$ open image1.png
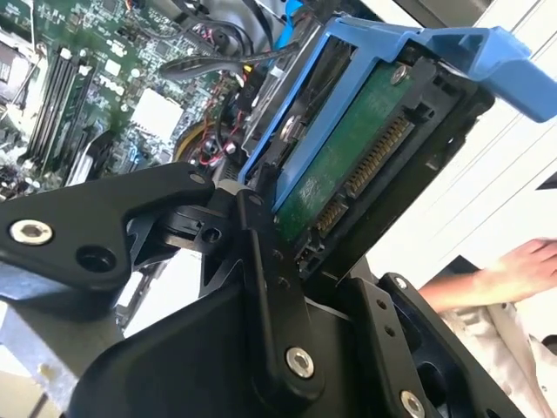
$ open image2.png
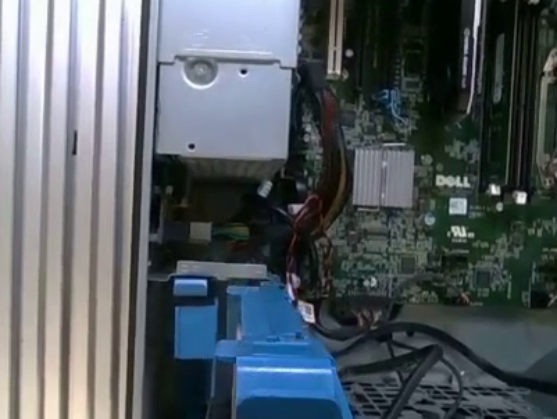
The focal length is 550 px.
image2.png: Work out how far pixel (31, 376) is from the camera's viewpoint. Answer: approx. 15.6 inches
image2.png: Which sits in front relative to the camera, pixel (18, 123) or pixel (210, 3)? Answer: pixel (210, 3)
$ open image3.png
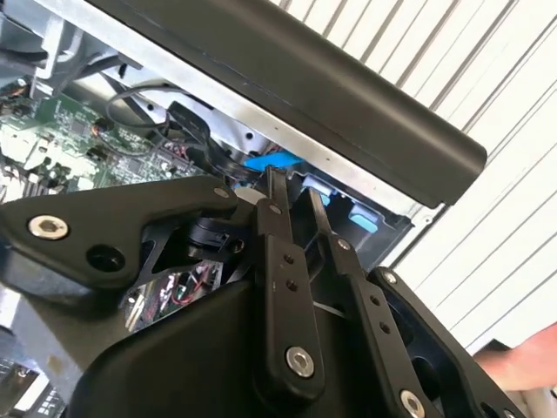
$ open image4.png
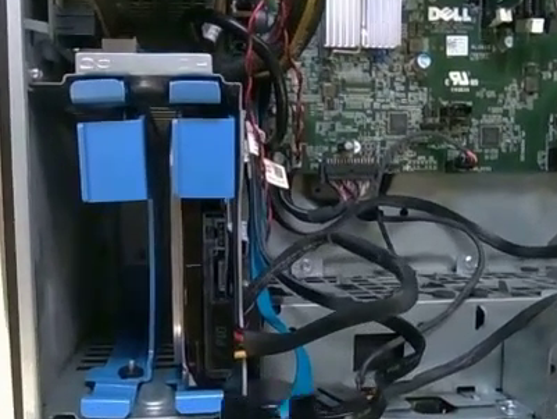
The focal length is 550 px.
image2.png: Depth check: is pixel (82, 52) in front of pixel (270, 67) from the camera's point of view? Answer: no
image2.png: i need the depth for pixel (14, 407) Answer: approx. 15.5 inches
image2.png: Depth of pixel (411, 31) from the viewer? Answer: approx. 16.7 inches
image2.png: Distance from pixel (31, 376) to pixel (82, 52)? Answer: approx. 9.9 inches
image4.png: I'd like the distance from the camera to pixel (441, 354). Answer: approx. 10.2 inches
